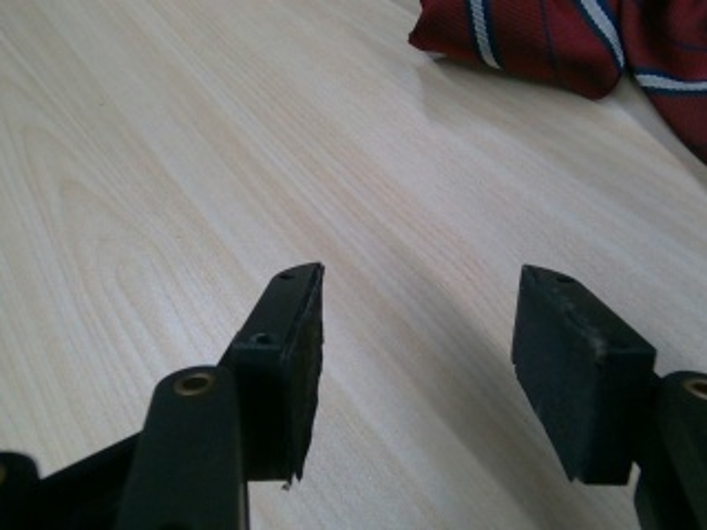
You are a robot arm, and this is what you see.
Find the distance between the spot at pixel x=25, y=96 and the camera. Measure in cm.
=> 22.7 centimeters
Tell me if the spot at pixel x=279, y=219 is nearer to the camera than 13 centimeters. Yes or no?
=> No
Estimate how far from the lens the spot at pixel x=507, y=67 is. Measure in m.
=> 0.150 meters
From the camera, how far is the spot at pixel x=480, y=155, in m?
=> 0.156 meters
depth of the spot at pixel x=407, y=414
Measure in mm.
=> 138 millimeters
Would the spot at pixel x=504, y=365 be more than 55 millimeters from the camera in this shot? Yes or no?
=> Yes
